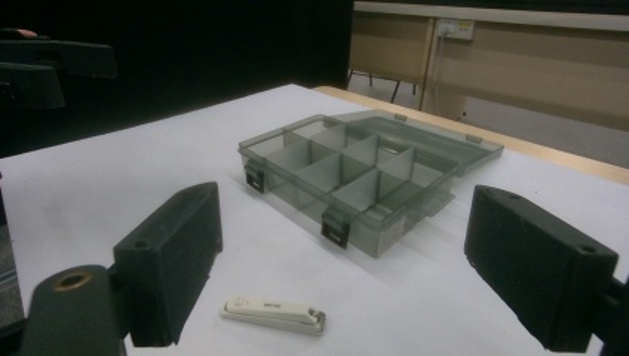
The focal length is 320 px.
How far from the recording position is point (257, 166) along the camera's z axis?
1.092 feet

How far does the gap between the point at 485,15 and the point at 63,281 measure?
1715 millimetres

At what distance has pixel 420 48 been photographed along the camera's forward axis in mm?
1706

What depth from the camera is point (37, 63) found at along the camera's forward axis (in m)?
0.24

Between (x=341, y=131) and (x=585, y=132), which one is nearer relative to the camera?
(x=341, y=131)

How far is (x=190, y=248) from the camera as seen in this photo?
7.6 centimetres

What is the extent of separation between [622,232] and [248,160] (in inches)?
14.02

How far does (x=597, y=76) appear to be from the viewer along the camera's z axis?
3.972ft

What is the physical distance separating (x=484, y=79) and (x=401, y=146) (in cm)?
145.2

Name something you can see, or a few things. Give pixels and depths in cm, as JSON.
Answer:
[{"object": "clip", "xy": [275, 312], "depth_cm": 20.6}]

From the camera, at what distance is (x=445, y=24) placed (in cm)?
154.6

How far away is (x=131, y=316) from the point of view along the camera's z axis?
0.07 meters

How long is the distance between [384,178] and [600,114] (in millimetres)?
1445

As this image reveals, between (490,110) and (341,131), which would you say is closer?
(341,131)

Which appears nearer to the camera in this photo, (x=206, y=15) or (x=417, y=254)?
(x=417, y=254)

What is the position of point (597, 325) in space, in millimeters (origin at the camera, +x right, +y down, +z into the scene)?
(58, 30, 65)

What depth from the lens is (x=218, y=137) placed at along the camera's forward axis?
0.47 meters

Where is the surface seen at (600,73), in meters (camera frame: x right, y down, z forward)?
(1.076, -0.397, 1.199)
